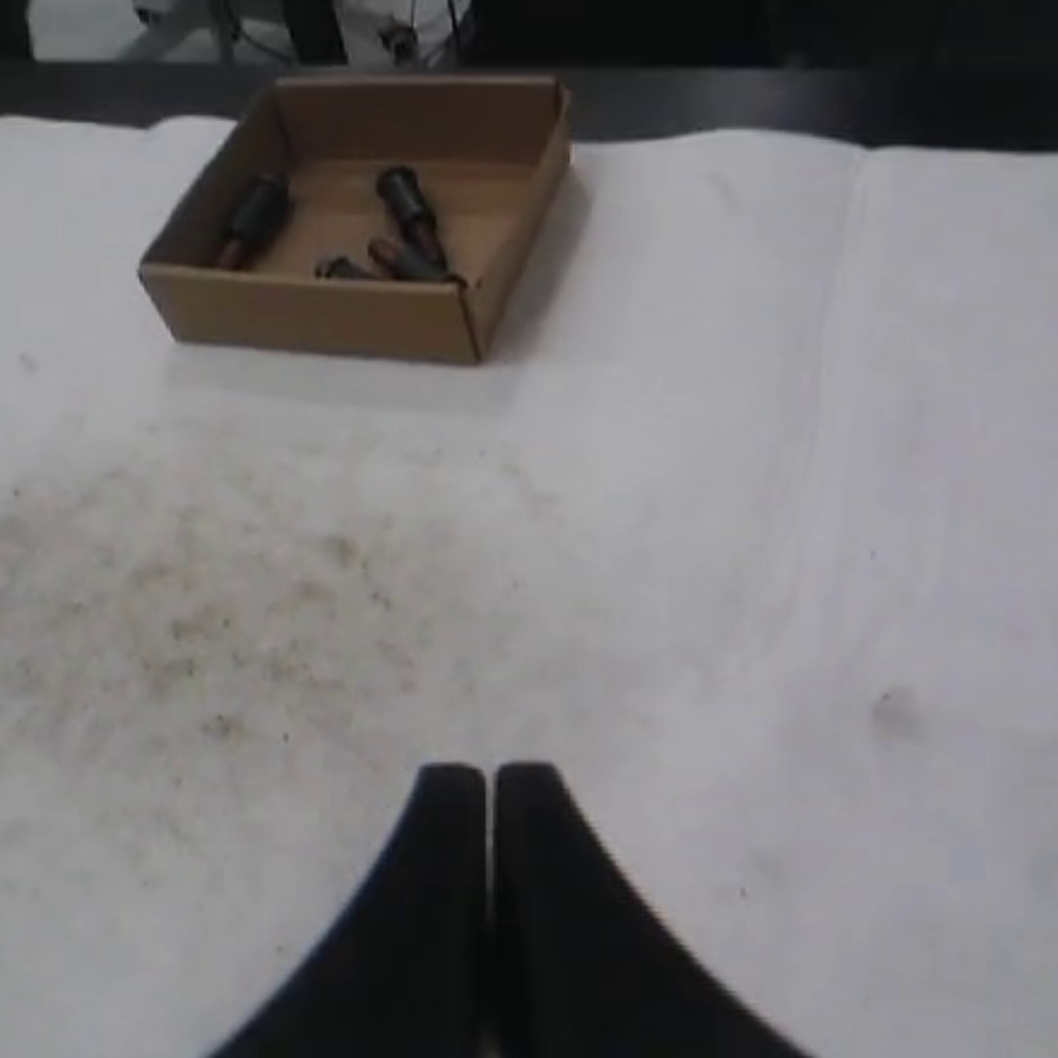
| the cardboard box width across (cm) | 16.7 |
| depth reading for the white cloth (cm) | 41.3 |
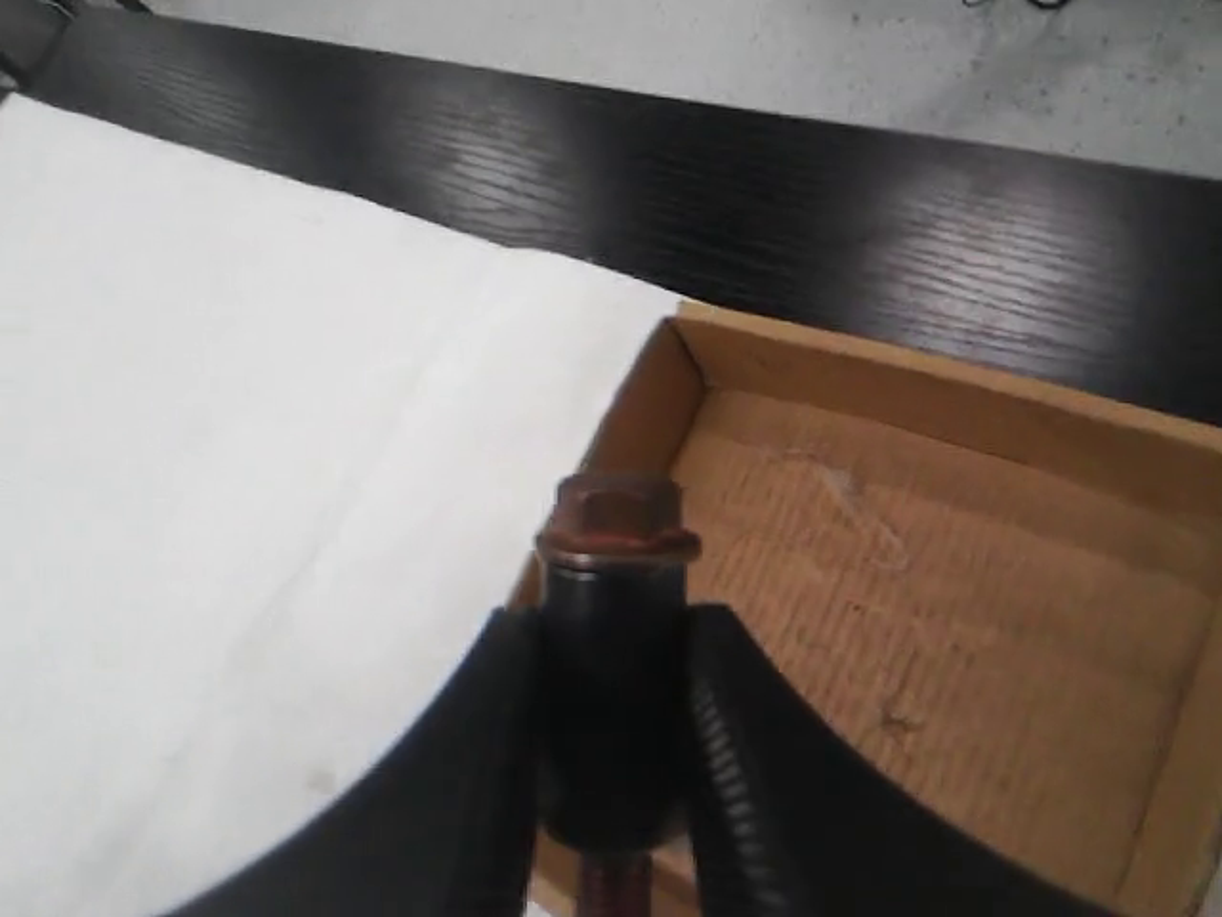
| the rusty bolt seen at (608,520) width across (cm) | 1.6 |
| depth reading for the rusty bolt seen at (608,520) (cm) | 10.8 |
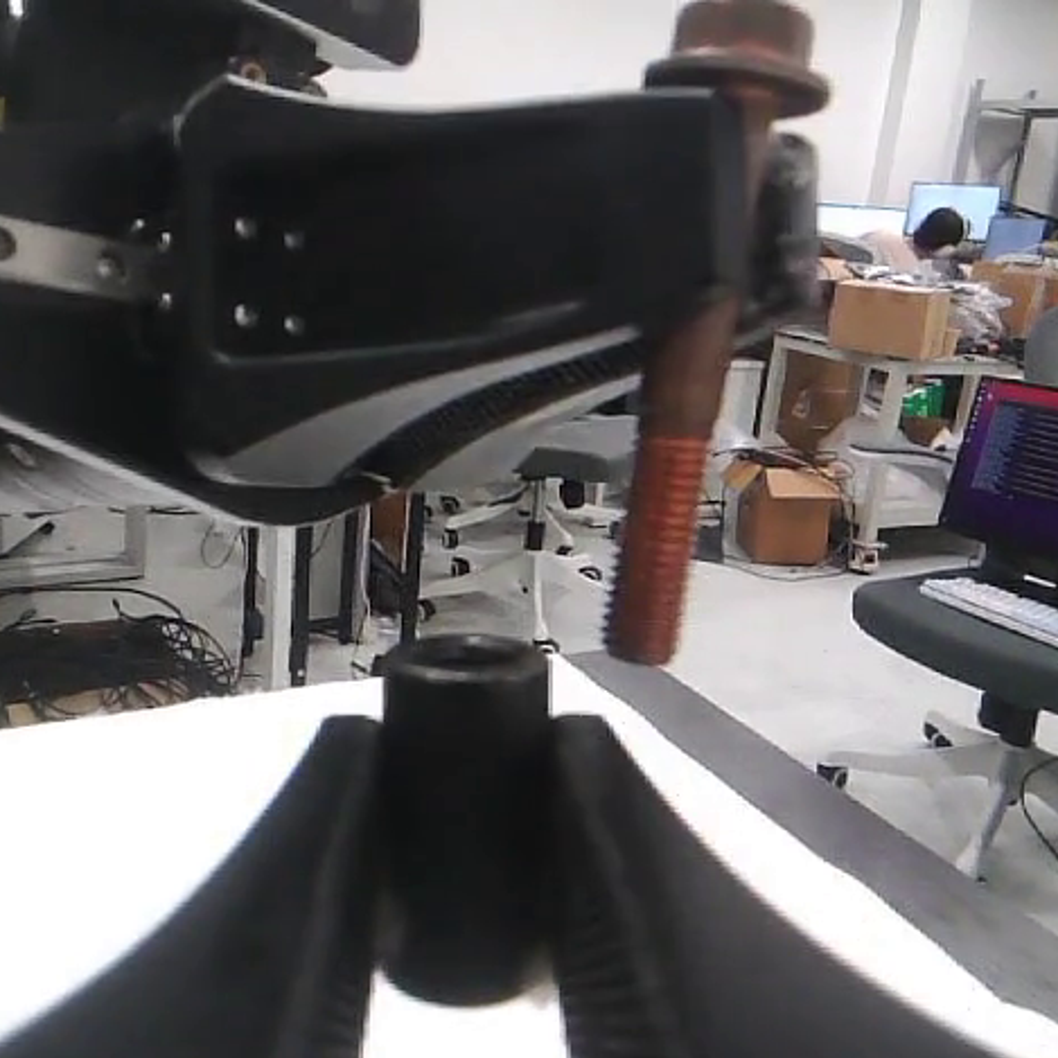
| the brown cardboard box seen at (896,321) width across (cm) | 20.4 |
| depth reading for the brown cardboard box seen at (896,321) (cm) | 327.4 |
